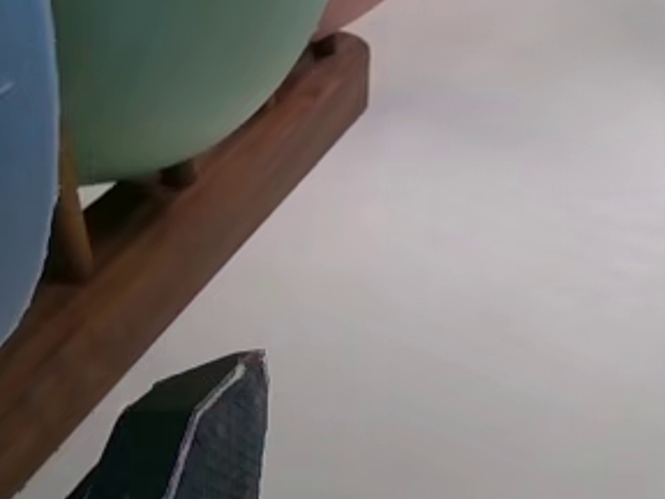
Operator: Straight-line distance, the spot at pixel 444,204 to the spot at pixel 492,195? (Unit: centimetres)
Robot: 1.4cm
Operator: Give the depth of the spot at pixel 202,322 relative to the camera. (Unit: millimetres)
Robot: 201mm
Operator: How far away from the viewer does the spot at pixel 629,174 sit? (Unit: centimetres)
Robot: 25.2cm
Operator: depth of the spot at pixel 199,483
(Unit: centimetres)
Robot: 7.5cm
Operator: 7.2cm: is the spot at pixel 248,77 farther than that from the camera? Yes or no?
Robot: yes
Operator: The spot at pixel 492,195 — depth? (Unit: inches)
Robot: 9.5in
